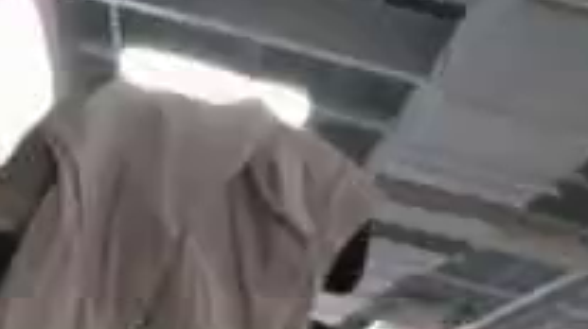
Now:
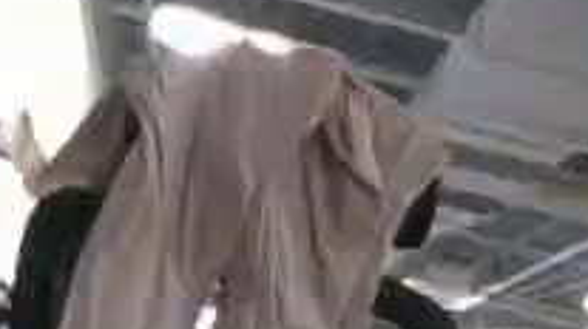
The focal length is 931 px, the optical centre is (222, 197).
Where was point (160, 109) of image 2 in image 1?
[80, 150]
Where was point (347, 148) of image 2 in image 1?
[275, 191]
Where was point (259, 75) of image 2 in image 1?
[184, 117]
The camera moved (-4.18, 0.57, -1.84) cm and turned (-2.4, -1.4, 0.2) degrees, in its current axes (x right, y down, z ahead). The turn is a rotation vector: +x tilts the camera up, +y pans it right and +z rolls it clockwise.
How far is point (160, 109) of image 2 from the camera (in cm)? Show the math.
Same point in image 1: (80, 150)
Lens distortion: small
With the camera's turn undone = (80, 150) rotated by (2.4, 1.4, -0.2) degrees = (103, 111)
Disparity in x = 103 - 160 = -57 px
Pixels from centre = 103 - 222 = -119 px
Depth = (focal length * move right - pixels from centre * move ahead) / disparity = (931 * (-4.18) - (-119) * (-1.84)) / (-57) = (-3891.58 - 218.96) / (-57) = -4110.54 / (-57) = 72.1 cm
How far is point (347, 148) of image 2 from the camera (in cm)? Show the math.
Same point in image 1: (275, 191)
Lens distortion: small
With the camera's turn undone = (275, 191) rotated by (2.4, 1.4, -0.2) degrees = (298, 152)
Disparity in x = 298 - 347 = -49 px
Pixels from centre = 298 - 222 = 76 px
Depth = (focal length * move right - pixels from centre * move ahead) / disparity = (931 * (-4.18) - 76 * (-1.84)) / (-49) = (-3891.58 - (-139.84)) / (-49) = -3751.74 / (-49) = 76.6 cm
